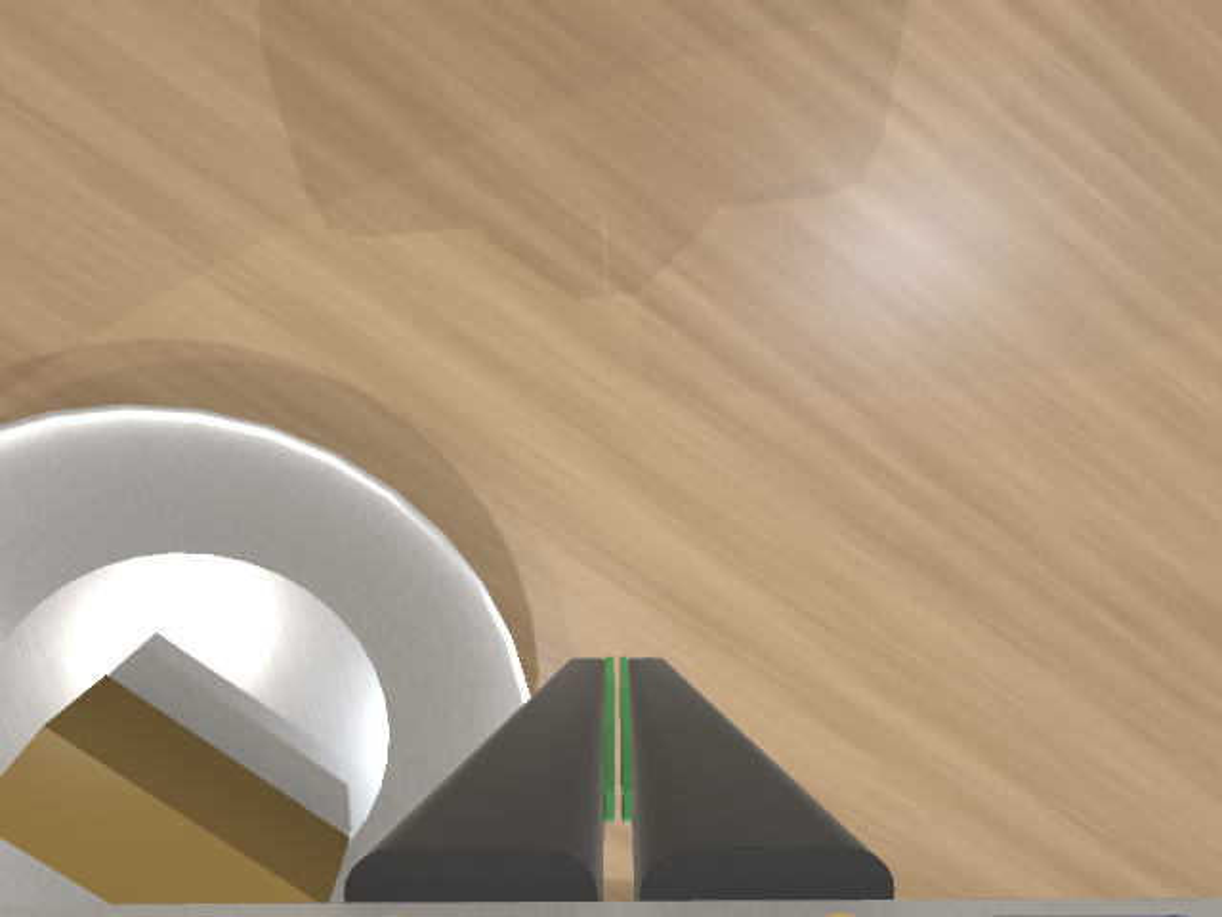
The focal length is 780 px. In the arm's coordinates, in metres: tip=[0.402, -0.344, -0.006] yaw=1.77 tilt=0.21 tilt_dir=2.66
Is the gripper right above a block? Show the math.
Block: pixel (159, 812)
Spot straight below the gripper: (570, 529)
Offset right in the picture ≈ -0.093 m
Offset up in the picture ≈ -0.053 m
Picture right, in the arm's axes = (cos(yaw), sin(yaw)) = (cos(1.77), sin(1.77)) = (-0.198, 0.980)
Picture up, in the arm's axes = (-sin(yaw), cos(yaw)) = (-0.980, -0.198)
Move = offset right * picture right + offset up * picture up = -0.093 * (-0.198, 0.980) + (-0.053) * (-0.980, -0.198) = (0.070, -0.081) m
Target = tip + move = (0.402, -0.344) + (0.070, -0.081) = (0.472, -0.425) m
Length of the move = sqrt(0.070^2 + (-0.081)^2) = 0.107 m
Lined up (within 0.02 m)? 0.107 >= 0.02, so no
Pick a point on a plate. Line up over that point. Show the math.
Plate: pixel (241, 612)
Spot straight below the gripper: (570, 529)
Offset right in the picture ≈ -0.082 m
Offset up in the picture ≈ -0.017 m
Picture right, in the arm's axes = (cos(yaw), sin(yaw)) = (cos(1.77), sin(1.77)) = (-0.198, 0.980)
Picture up, in the arm's axes = (-sin(yaw), cos(yaw)) = (-0.980, -0.198)
Move = offset right * picture right + offset up * picture up = -0.082 * (-0.198, 0.980) + (-0.017) * (-0.980, -0.198) = (0.033, -0.077) m
Target = tip + move = (0.402, -0.344) + (0.033, -0.077) = (0.435, -0.421) m
Length of the move = sqrt(0.033^2 + (-0.077)^2) = 0.084 m
Lined up to begin with (within 0.02 m)? 0.084 >= 0.02, so no
